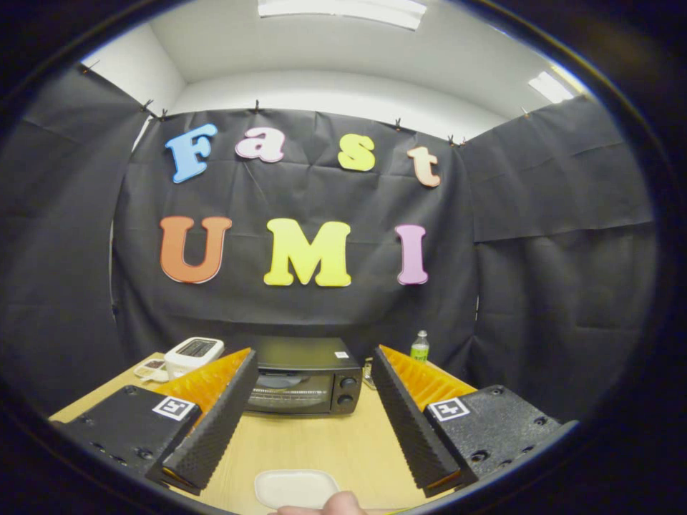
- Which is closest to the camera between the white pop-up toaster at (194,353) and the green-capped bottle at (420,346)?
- The white pop-up toaster
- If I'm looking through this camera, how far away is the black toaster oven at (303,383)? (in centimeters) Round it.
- 42cm
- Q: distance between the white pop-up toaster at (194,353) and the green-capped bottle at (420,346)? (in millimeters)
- 659mm
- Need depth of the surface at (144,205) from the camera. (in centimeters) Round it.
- 67cm
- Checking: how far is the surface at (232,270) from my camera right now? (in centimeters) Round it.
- 79cm
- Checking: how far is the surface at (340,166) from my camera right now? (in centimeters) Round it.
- 99cm
